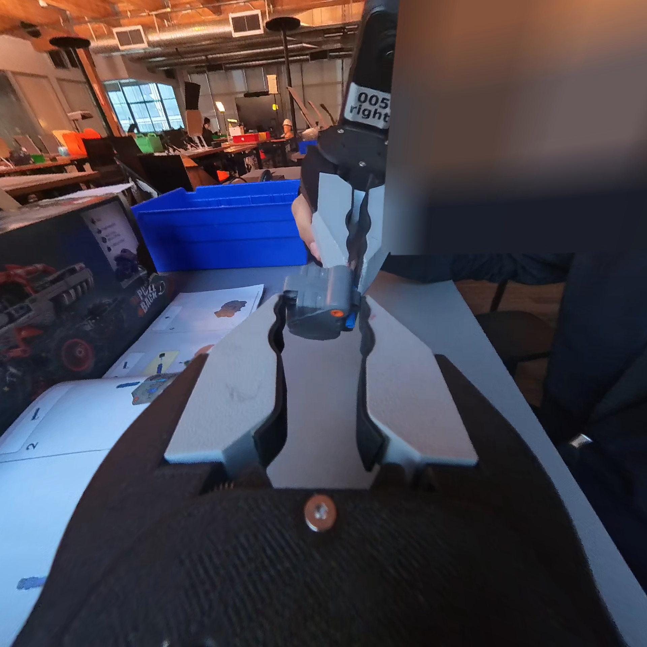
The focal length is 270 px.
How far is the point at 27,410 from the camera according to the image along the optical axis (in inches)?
7.58

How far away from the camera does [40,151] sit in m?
4.058

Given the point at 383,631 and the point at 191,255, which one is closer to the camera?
the point at 383,631

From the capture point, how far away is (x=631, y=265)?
20.0cm

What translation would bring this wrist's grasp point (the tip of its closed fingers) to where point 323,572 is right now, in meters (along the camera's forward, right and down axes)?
(-0.109, 0.000, 0.054)

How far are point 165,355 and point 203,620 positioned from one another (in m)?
0.285

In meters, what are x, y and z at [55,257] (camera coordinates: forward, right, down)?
(0.221, -0.218, -0.053)

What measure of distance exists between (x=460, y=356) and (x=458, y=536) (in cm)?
23.6

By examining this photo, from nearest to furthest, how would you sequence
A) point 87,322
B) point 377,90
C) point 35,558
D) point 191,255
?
point 35,558 → point 377,90 → point 87,322 → point 191,255

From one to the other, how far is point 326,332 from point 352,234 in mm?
108

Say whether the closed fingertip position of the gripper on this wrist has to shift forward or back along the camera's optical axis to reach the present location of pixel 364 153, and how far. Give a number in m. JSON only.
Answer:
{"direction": "forward", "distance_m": 0.062}

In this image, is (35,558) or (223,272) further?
(223,272)

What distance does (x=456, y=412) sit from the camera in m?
0.073

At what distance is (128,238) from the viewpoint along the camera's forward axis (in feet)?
0.992

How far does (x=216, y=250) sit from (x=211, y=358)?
396 millimetres

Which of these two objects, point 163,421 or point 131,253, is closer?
point 163,421

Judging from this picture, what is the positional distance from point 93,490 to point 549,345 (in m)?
0.475

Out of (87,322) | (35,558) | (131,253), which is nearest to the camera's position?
(35,558)

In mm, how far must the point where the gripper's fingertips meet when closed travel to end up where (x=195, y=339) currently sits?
210

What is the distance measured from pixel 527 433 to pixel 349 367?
140mm

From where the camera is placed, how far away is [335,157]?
0.207 metres

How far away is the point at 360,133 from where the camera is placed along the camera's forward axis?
0.738 ft

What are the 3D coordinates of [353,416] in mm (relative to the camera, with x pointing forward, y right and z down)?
(212, 24, 72)

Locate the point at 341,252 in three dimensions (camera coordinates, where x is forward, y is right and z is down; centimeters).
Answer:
(17.0, 1.2, -4.5)

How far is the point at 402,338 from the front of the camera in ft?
0.330

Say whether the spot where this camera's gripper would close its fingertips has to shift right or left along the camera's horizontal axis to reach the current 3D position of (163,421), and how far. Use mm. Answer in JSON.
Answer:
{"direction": "left", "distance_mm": 41}

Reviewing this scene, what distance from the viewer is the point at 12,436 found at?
177 millimetres
